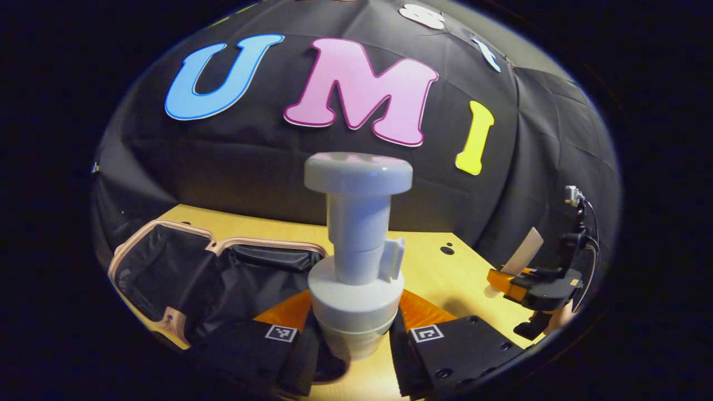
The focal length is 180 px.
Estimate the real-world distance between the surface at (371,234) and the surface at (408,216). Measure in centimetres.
54.8 centimetres
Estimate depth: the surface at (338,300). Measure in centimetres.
7.0 centimetres
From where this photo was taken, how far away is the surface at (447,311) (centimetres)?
28.6 centimetres
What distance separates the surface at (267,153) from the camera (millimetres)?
380 millimetres
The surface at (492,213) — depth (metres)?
0.681 metres
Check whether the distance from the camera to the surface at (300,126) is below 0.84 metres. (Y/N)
Y
